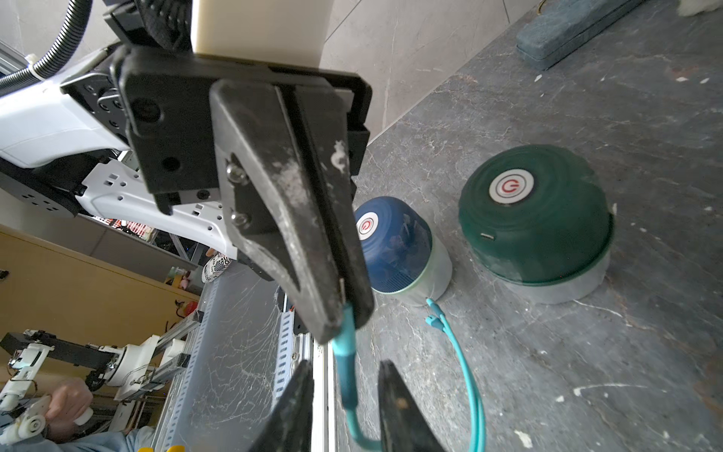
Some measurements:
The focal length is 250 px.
**Question:** how far sideways is the dark blue grinder near x=394, y=242 from the tool tip
**Answer:** 4.0 cm to the right.

**Question:** I want to know the distance between the gripper fingertips and the plug near x=347, y=371.
**Answer:** 1.9 cm.

**Question:** Tell me the distance from the camera to the dark blue grinder near x=394, y=242.
**Answer:** 22.7 cm.

**Question:** Determine the left-right offset of the dark green grinder near x=535, y=219 from the fingertips.
**Answer:** 11.3 cm to the right.

